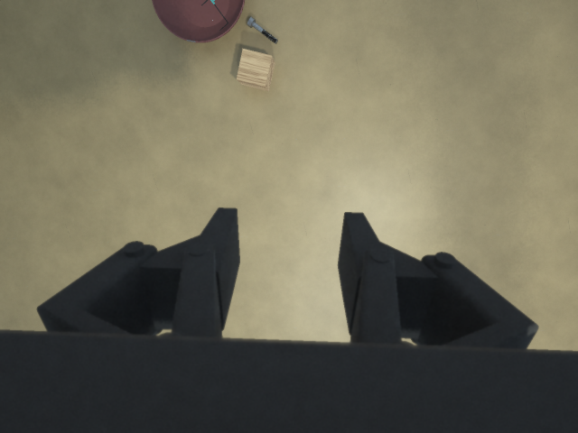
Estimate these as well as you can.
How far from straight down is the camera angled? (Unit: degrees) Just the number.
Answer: 12
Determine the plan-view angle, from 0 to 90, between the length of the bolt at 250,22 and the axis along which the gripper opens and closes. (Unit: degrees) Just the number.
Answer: 34
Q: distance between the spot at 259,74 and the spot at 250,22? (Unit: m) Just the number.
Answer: 0.071
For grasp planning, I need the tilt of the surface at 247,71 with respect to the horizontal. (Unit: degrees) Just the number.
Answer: 0
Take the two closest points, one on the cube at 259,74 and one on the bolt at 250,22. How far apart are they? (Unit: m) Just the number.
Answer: 0.020
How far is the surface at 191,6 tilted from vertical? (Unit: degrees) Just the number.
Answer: 90
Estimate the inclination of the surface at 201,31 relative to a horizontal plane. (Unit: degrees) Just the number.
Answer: 31
